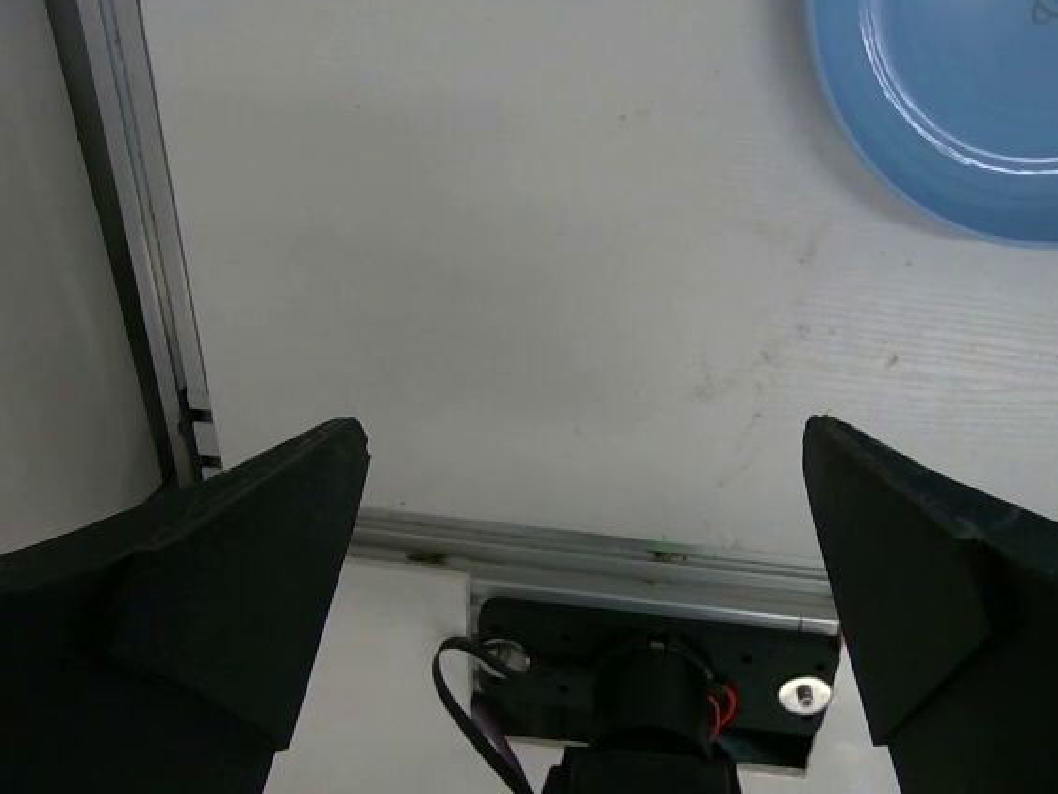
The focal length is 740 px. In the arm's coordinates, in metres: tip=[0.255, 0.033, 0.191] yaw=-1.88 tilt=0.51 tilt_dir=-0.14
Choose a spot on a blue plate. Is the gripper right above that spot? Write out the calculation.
Blue plate: at (1009, 38)
Where the gripper would land: (634, 231)
Offset right in the picture ≈ 0.139 m
Offset up in the picture ≈ 0.075 m
Picture right, in the arm's axes = (cos(yaw), sin(yaw)) = (cos(-1.88), sin(-1.88)) = (-0.304, -0.953)
Picture up, in the arm's axes = (-sin(yaw), cos(yaw)) = (0.953, -0.304)
Move = offset right × picture right + offset up × picture up = 0.139 × (-0.304, -0.953) + 0.075 × (0.953, -0.304) = (0.029, -0.155) m
New position = tip + move = (0.255, 0.033) + (0.029, -0.155) = (0.284, -0.122) m
Length of the move = √(0.029² + (-0.155)²) = 0.158 m
Lined up (within 0.02 m)? 0.158 ≥ 0.02, so no
